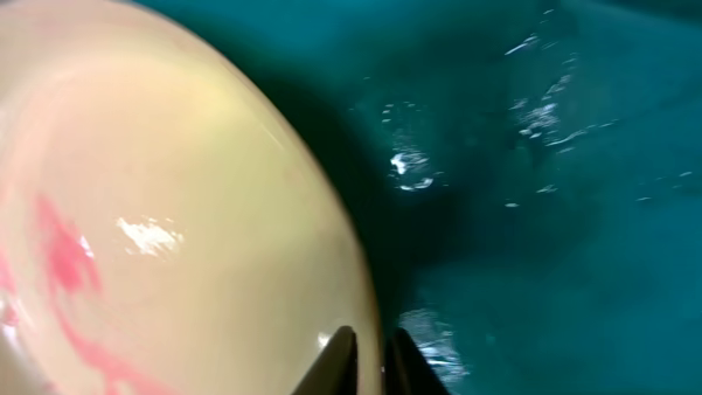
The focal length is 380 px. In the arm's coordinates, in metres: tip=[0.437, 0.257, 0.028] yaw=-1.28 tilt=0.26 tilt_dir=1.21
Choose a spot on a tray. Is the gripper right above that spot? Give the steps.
Tray: at (584, 175)
Going straight down, the gripper lands at: (389, 290)
Gap right in the image ≈ 0.053 m
Gap up in the image ≈ 0.041 m
Image right, in the arm's axes = (cos(yaw), sin(yaw)) = (cos(-1.28), sin(-1.28)) = (0.287, -0.958)
Image up, in the arm's axes = (-sin(yaw), cos(yaw)) = (0.958, 0.287)
Move = gap right × image right + gap up × image up = 0.053 × (0.287, -0.958) + 0.041 × (0.958, 0.287) = (0.054, -0.039) m
Target = tip + move = (0.437, 0.257) + (0.054, -0.039) = (0.491, 0.218) m
Length of the move = √(0.054² + (-0.039)²) = 0.067 m
Lined up (within 0.02 m)? 0.067 ≥ 0.02, so no
